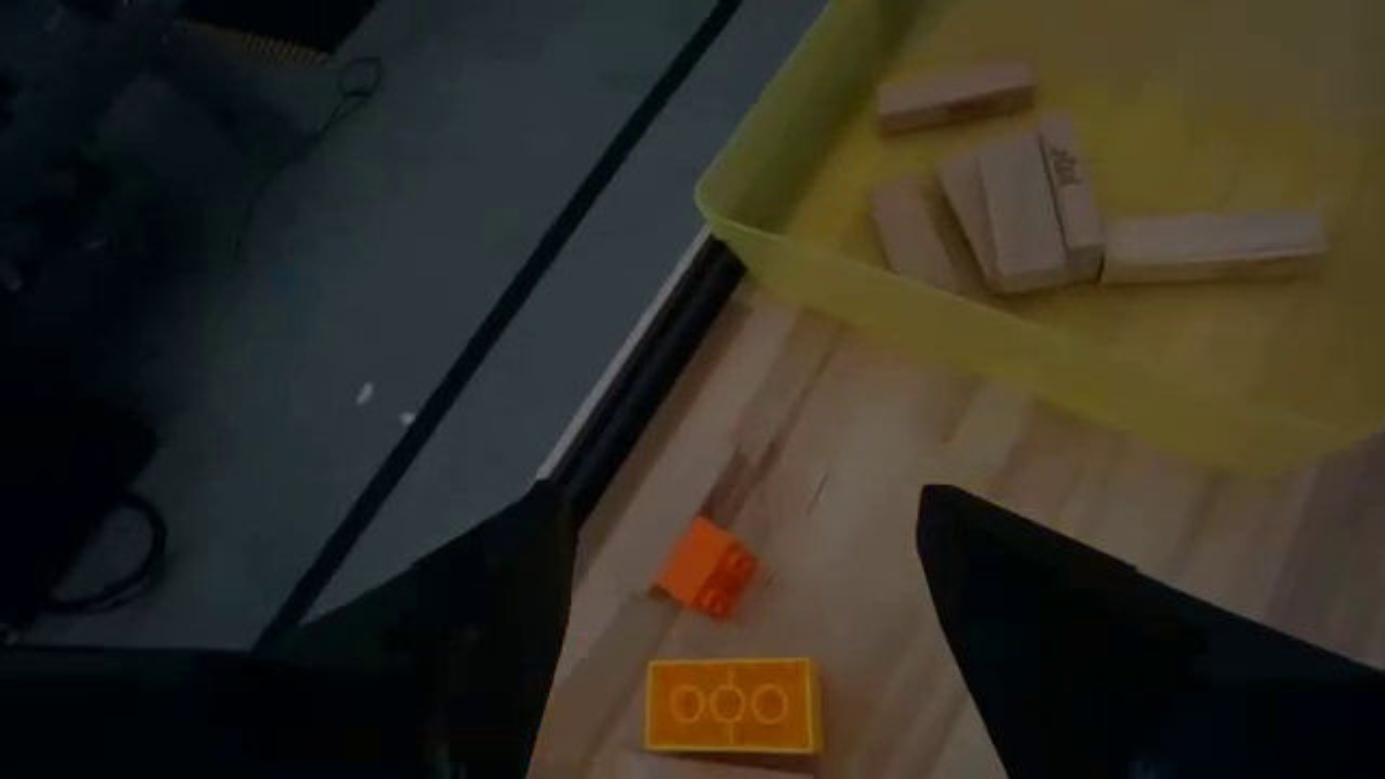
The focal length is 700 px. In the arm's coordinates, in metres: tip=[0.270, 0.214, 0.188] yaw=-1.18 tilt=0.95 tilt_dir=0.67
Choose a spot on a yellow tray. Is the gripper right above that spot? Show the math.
Yellow tray: pixel (1219, 89)
Spot straight below the gripper: (907, 693)
Gap right in the picture ≈ 0.179 m
Gap up in the picture ≈ 0.244 m
Picture right, in the arm's axes = (cos(yaw), sin(yaw)) = (cos(-1.18), sin(-1.18)) = (0.381, -0.925)
Picture up, in the arm's axes = (-sin(yaw), cos(yaw)) = (0.925, 0.381)
Move = gap right × picture right + gap up × picture up = 0.179 × (0.381, -0.925) + 0.244 × (0.925, 0.381) = (0.294, -0.073) m
Goal = tip + move = (0.270, 0.214) + (0.294, -0.073) = (0.564, 0.141) m
Length of the move = √(0.294² + (-0.073)²) = 0.303 m
Lined up (within 0.02 m)? 0.303 ≥ 0.02, so no
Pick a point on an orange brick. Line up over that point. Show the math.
Orange brick: pixel (723, 704)
Spot straight below the gripper: (907, 693)
Gap right in the picture ≈ -0.065 m
Gap up in the picture ≈ -0.002 m
Picture right, in the arm's axes = (cos(yaw), sin(yaw)) = (cos(-1.18), sin(-1.18)) = (0.381, -0.925)
Picture up, in the arm's axes = (-sin(yaw), cos(yaw)) = (0.925, 0.381)
Move = gap right × picture right + gap up × picture up = -0.065 × (0.381, -0.925) + (-0.002) × (0.925, 0.381) = (-0.027, 0.059) m
Goal = tip + move = (0.270, 0.214) + (-0.027, 0.059) = (0.243, 0.273) m
Length of the move = √((-0.027)² + 0.059²) = 0.065 m
Lined up to begin with (within 0.02 m)? 0.065 ≥ 0.02, so no
